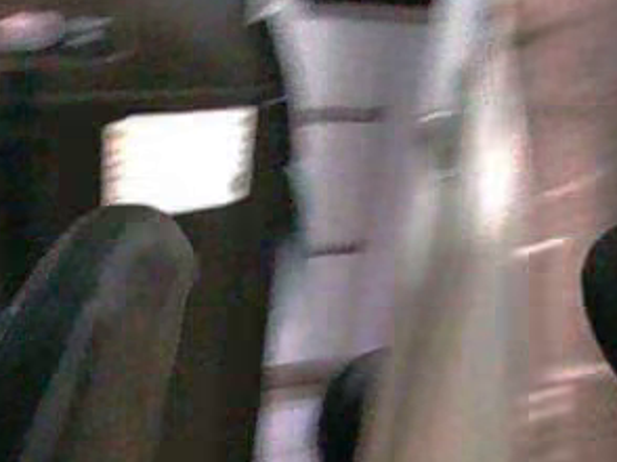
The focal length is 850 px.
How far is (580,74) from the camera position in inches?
5.90

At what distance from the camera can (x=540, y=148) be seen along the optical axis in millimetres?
155

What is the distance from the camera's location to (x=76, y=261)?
0.278 feet

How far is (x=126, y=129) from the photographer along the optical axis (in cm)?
36.6

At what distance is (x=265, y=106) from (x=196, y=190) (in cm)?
5.2

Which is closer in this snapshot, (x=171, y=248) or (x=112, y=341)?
(x=112, y=341)

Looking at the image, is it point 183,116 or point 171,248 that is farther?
point 183,116

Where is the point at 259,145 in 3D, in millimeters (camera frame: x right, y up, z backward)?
(-24, 41, -409)

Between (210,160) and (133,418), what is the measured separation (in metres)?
0.319

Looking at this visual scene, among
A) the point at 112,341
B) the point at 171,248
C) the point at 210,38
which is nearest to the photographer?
the point at 112,341

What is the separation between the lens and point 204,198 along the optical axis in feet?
1.312

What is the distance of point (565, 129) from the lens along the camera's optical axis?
151mm

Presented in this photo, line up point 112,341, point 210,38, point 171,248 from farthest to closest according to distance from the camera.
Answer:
point 210,38, point 171,248, point 112,341

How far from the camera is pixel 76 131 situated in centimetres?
35.5

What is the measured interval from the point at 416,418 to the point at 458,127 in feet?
0.513

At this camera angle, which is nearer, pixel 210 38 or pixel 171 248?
pixel 171 248

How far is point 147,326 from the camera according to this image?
88 mm

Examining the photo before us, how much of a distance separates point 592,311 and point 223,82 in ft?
0.989

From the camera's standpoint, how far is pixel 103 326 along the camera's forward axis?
0.247ft

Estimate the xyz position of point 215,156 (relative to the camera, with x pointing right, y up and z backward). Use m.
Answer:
(-0.043, 0.035, -0.395)

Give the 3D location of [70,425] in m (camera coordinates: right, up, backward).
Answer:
(-0.018, -0.015, -0.066)

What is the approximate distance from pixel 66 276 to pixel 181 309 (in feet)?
0.090

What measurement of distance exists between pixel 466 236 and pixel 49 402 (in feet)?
1.108
